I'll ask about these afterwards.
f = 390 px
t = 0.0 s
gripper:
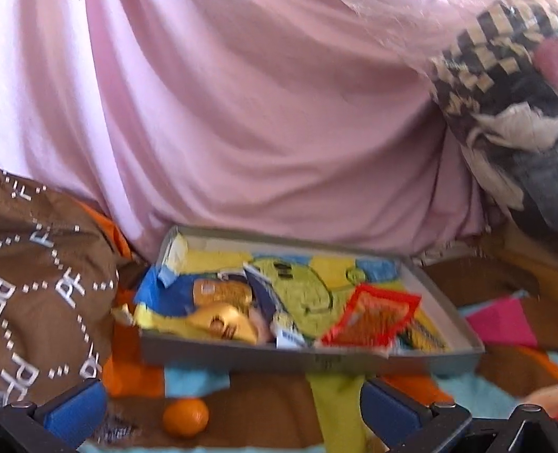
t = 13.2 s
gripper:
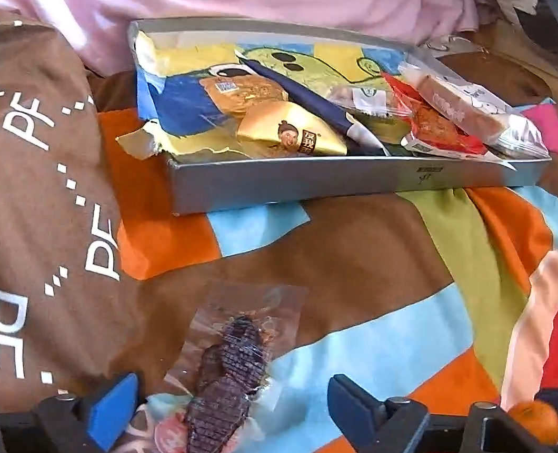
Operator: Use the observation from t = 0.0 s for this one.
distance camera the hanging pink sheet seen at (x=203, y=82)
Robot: The depth is 21.1 in.
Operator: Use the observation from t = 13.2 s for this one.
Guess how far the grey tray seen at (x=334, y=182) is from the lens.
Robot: I'd say 9.2 in.
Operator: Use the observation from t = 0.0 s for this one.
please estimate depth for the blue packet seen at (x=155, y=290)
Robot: Around 15.4 in.
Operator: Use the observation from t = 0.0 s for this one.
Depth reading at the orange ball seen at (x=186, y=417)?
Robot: Roughly 10.5 in from the viewpoint.
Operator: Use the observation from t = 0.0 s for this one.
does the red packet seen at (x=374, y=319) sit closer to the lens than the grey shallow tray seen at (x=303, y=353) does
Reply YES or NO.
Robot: NO
